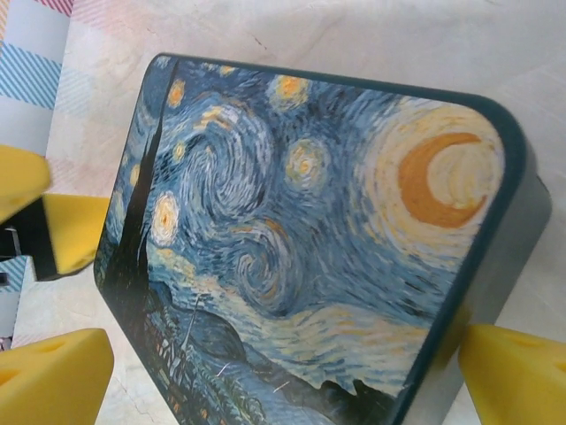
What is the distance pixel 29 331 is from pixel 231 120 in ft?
1.97

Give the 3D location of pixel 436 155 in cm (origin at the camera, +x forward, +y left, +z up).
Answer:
(7.5, -3.4, 1.3)

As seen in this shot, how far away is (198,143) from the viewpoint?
0.14 m

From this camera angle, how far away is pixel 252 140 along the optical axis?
11.4 centimetres

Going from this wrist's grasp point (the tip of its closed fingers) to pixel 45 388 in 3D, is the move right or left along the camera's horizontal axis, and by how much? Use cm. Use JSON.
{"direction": "left", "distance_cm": 4.9}

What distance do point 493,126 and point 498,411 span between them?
63 millimetres

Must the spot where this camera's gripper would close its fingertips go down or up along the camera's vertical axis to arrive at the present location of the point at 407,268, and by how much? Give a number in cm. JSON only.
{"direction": "up", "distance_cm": 2.3}

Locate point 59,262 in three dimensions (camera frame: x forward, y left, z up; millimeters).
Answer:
(231, 147, -33)

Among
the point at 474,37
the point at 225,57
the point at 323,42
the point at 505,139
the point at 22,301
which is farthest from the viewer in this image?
the point at 22,301

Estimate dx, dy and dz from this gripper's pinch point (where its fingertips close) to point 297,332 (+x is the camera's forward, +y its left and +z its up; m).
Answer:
(0.001, -0.004, 0.003)

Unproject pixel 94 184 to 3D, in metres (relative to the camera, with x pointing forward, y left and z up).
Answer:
(0.417, 0.223, 0.035)

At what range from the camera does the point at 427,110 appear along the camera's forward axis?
0.255 feet

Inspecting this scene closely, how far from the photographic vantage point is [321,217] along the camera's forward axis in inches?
3.67

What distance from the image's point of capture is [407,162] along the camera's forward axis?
0.08 meters

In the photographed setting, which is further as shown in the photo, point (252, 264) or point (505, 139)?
point (252, 264)

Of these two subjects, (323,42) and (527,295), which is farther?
(323,42)

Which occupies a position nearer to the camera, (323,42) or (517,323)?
(517,323)

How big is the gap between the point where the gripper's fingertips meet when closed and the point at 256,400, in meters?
0.02

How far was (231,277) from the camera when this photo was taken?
11.4 centimetres

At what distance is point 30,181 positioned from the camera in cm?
13.8

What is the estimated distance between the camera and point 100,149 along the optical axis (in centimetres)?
41.6

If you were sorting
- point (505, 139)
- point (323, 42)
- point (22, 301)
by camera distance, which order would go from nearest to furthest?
point (505, 139) < point (323, 42) < point (22, 301)

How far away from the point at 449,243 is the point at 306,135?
4.8 cm

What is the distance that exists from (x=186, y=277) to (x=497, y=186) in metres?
0.10

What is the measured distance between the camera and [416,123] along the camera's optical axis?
7.9 centimetres

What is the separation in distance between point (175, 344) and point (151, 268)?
35 millimetres

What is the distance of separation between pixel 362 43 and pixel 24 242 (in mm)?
245
